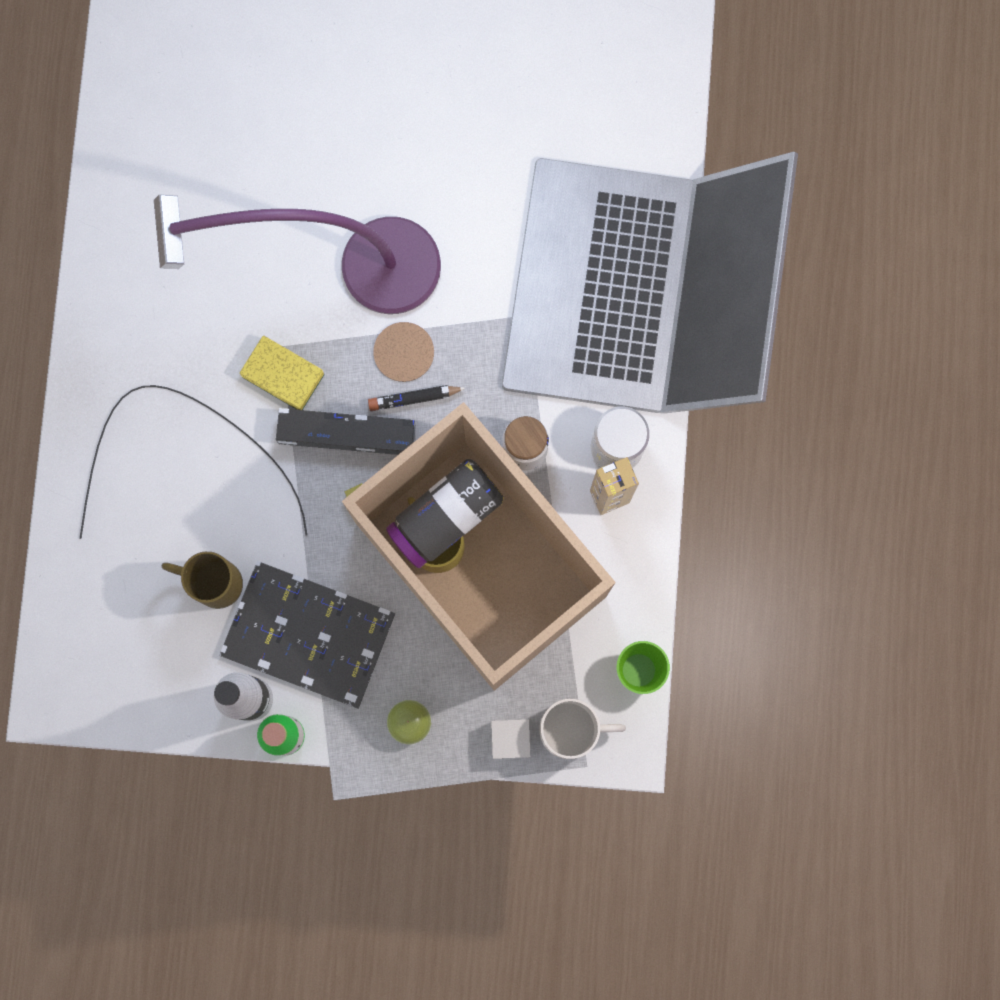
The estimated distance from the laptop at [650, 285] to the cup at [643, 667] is 0.53 metres.
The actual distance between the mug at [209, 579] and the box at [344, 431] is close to 0.28 metres.
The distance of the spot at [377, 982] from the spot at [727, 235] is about 1.40 metres.
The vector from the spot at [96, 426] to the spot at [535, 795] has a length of 1.04 metres.
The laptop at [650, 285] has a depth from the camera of 2.58 metres.
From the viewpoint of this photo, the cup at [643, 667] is 2.52 metres away.
